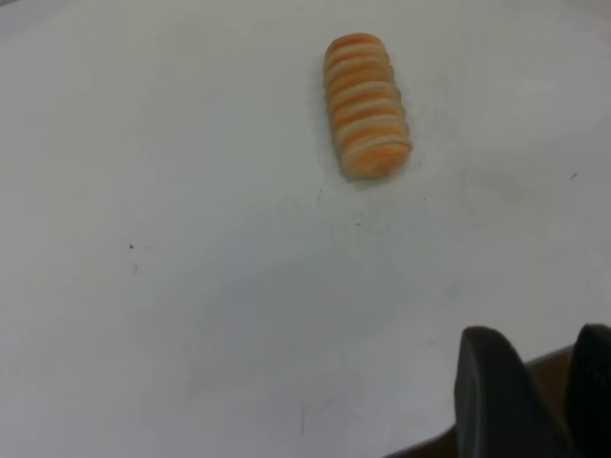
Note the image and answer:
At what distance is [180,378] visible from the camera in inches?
17.50

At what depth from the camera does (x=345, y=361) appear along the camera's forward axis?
436 mm

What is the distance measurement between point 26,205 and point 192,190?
0.152 m

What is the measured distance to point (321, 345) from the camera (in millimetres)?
443

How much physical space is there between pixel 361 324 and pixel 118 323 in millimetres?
193

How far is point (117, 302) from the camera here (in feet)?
1.570

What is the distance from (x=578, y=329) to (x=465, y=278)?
0.282ft

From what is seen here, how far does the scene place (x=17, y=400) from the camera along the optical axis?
452mm

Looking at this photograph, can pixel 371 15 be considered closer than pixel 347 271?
No

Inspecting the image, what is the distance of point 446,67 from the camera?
0.549m

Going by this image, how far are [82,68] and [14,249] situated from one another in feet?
0.672

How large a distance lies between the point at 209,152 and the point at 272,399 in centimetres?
23.3

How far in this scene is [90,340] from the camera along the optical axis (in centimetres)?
46.7

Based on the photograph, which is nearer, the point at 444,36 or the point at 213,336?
the point at 213,336

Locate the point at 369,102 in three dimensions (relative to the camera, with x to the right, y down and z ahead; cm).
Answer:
(4.9, -11.4, 49.8)

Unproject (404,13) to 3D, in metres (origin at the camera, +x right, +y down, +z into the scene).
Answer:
(0.092, -0.221, 0.585)

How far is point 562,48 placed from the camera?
54.3 cm

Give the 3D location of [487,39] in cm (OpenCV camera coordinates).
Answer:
(16.6, -18.6, 55.8)

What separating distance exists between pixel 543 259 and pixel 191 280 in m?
0.279

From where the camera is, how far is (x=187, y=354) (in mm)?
452

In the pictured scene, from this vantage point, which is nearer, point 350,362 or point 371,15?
point 350,362
